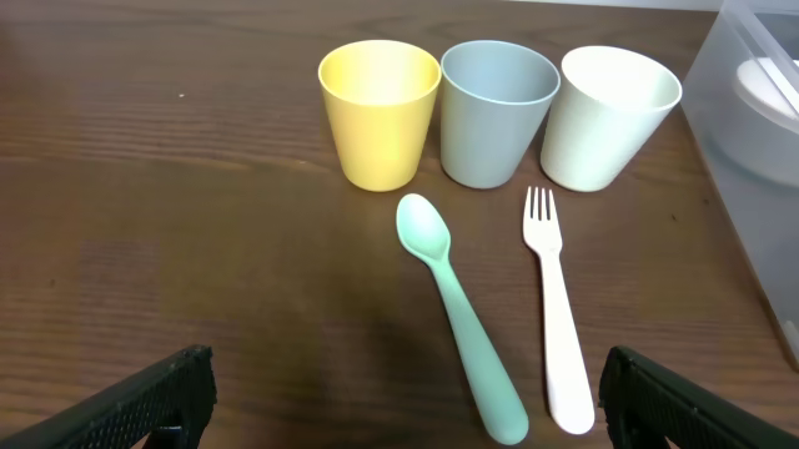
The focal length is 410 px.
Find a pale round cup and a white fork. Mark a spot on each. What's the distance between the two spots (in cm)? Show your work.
Pale round cup: at (631, 87), depth: about 28.8 cm
White fork: at (569, 399), depth: about 20.2 cm
Gap in the image plane: about 20.3 cm
Depth gap = 28.8 - 20.2 = 8.6 cm
Straight-line distance = sqrt(gap in the image plane^2 + depth gap^2) = sqrt(20.3^2 + 8.6^2) = 22.0 cm
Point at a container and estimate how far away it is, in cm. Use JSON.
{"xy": [742, 81], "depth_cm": 28.2}
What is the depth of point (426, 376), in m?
0.213
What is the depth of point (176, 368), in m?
0.083
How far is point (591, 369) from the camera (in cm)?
22.0
